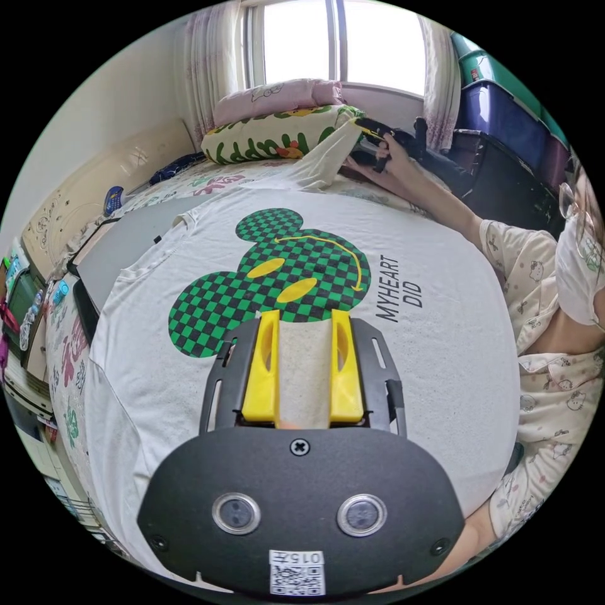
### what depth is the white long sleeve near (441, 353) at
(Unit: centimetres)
29.6 centimetres

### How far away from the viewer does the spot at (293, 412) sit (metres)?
0.251 metres

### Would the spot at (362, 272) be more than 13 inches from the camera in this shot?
yes

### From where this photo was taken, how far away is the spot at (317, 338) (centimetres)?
32.2 centimetres

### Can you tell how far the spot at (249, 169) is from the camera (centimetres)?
116.9 centimetres

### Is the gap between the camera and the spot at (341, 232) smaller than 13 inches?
no

